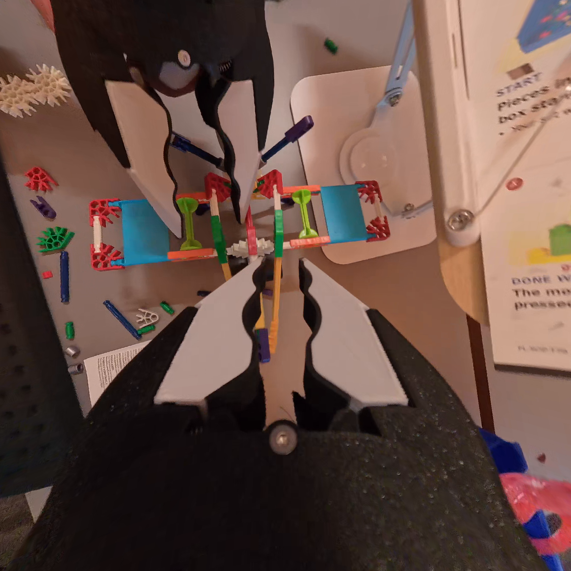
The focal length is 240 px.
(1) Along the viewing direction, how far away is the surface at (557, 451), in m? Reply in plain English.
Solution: The surface at (557, 451) is at a depth of 0.376 m.
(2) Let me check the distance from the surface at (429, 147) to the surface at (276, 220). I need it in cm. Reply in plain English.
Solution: The real-world distance between the surface at (429, 147) and the surface at (276, 220) is approximately 11.2 cm.
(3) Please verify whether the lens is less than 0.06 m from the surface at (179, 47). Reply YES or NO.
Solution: NO
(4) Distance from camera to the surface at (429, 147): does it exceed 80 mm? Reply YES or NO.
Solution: YES
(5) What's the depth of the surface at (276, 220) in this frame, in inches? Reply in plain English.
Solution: The distance between the lens and the surface at (276, 220) is 7.5 in.
